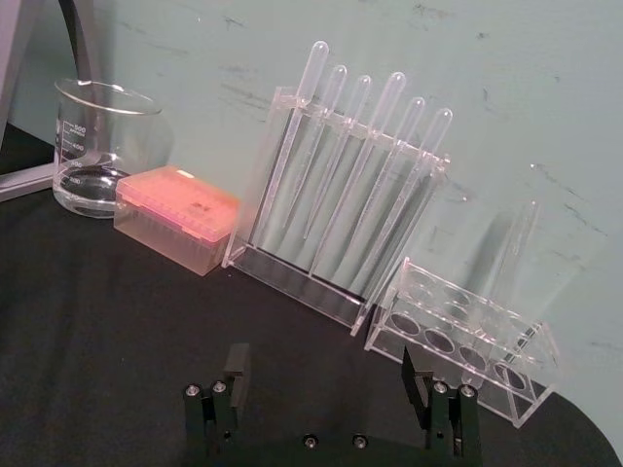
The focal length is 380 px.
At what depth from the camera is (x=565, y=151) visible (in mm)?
330

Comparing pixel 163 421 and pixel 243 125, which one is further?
pixel 243 125

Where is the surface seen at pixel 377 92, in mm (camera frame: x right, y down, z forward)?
(64, -133, 361)

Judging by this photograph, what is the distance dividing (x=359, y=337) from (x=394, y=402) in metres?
0.073

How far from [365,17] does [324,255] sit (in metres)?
0.240

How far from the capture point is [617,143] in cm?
31.6

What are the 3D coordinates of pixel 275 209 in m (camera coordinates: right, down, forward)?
(-0.038, -0.027, 0.435)

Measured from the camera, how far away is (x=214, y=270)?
1.269ft

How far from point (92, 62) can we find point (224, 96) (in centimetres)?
13.7

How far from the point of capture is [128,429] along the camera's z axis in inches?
8.85

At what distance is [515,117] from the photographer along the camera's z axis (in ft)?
1.088

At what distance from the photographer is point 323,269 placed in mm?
442

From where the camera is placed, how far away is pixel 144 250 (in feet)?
1.229

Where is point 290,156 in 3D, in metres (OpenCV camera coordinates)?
(-0.020, -0.082, 0.408)

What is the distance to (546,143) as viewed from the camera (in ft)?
1.088

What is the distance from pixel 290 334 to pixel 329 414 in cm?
8.2

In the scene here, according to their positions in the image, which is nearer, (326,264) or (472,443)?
(472,443)

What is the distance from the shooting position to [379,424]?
0.292 metres

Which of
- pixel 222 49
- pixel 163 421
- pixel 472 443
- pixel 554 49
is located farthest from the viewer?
pixel 222 49

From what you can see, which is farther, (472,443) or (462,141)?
(462,141)

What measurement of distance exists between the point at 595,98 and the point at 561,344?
241 mm

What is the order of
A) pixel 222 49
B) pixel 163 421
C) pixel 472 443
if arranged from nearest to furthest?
1. pixel 472 443
2. pixel 163 421
3. pixel 222 49

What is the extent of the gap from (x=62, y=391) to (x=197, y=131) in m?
0.291
